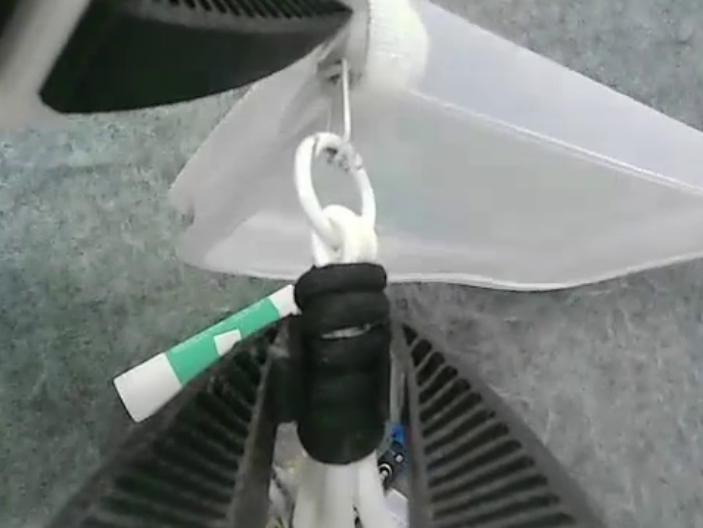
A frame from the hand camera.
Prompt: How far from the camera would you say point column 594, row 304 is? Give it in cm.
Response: 33.1 centimetres

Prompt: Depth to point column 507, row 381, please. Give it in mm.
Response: 311 millimetres

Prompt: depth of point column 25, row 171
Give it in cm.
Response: 29.0 centimetres

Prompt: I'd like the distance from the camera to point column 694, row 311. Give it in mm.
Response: 343 millimetres

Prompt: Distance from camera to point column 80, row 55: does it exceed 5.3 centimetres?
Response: yes

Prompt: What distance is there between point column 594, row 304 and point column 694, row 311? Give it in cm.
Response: 5.9 centimetres

